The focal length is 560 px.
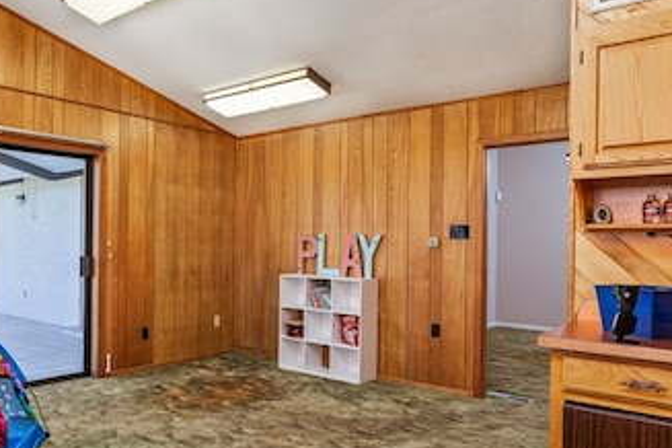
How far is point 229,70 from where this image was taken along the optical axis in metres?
4.70

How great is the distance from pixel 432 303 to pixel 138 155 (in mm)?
2962

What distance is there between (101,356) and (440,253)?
310cm

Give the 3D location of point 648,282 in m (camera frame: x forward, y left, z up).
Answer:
(2.62, -1.30, -0.26)

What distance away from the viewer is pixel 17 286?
4.32m

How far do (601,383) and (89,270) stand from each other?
13.4ft

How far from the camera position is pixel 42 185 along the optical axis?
456 centimetres

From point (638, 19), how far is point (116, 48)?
3717 millimetres

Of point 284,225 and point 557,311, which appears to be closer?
point 284,225

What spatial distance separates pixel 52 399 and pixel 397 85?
3.68 metres

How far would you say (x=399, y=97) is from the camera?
16.2 ft

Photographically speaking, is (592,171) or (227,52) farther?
(227,52)

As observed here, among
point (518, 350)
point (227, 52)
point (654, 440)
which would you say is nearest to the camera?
point (654, 440)

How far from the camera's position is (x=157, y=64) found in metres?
4.73

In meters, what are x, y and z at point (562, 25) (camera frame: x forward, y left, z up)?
(3.74, -1.34, 1.21)

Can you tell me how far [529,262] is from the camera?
857cm

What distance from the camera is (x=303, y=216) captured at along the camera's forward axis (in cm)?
567

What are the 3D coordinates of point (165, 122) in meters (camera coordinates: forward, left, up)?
(5.30, 1.68, 0.99)

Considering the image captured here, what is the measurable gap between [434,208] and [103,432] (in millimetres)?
3153

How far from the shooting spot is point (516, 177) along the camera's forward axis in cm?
869

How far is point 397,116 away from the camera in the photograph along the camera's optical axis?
5166 millimetres

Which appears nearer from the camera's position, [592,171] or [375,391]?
[592,171]

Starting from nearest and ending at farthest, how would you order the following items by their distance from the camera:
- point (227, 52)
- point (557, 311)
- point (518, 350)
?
point (227, 52)
point (518, 350)
point (557, 311)
